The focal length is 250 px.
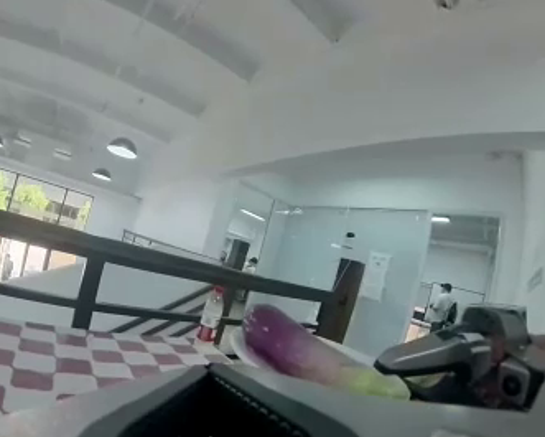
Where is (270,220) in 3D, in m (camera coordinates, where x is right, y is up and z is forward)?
(-0.028, -0.030, 5.110)

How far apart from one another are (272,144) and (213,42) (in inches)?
73.90

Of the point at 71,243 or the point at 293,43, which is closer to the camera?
the point at 71,243

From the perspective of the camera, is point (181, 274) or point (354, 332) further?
point (354, 332)

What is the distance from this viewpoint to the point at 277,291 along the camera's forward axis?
1293 mm

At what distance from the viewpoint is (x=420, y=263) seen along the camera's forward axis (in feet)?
11.315

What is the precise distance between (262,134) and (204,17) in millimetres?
1753

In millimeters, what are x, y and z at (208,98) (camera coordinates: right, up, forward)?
(-1105, 2294, 4424)

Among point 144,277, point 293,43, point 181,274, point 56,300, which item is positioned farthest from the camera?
point 293,43

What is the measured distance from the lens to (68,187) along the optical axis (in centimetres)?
487.3

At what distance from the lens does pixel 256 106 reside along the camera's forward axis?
11.369ft

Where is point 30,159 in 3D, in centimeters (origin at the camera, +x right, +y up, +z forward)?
(-569.2, 169.1, 421.6)

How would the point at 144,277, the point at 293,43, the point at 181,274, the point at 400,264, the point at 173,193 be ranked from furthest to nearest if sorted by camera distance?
1. the point at 173,193
2. the point at 400,264
3. the point at 293,43
4. the point at 144,277
5. the point at 181,274

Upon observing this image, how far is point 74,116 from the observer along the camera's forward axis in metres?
4.521

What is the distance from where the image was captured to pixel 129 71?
12.129 ft

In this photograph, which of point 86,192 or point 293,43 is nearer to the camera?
point 293,43

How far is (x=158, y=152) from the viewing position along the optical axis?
5.858m

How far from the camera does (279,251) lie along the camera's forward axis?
5176mm

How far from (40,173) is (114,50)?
12.263ft

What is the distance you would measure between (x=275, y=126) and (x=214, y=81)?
70.64 inches

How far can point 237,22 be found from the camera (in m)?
2.844

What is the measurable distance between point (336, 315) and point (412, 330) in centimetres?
515.7

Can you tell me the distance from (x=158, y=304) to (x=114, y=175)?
189.94 inches
